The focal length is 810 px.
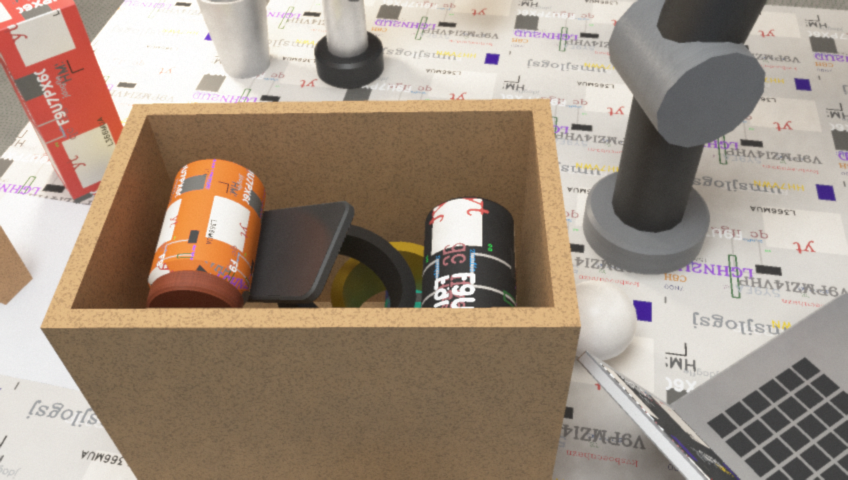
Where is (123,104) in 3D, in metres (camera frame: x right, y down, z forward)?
(-0.351, -0.158, 0.943)

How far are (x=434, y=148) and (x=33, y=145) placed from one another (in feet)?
1.76

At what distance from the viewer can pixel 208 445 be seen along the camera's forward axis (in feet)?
1.80

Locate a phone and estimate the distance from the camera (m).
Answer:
(298, 251), 0.528 m

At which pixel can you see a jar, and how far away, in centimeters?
(208, 238), 51.3 centimeters

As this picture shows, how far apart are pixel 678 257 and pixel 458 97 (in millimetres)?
332

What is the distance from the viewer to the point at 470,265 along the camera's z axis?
539mm

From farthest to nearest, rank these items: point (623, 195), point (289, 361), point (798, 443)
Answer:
point (623, 195)
point (798, 443)
point (289, 361)

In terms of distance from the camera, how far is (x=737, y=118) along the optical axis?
63.0 centimetres

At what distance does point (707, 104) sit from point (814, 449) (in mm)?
273

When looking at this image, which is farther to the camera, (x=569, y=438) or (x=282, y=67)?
(x=282, y=67)

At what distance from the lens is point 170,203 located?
54.5 centimetres

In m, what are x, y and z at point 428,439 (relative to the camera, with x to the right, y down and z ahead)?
(0.003, 0.132, 0.536)

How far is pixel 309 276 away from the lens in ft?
1.65

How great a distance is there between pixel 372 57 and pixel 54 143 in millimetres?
355

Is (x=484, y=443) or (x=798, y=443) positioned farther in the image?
(x=798, y=443)

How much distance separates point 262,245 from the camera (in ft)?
1.85

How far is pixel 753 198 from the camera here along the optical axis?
0.81 m

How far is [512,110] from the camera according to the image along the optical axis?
56.7 centimetres
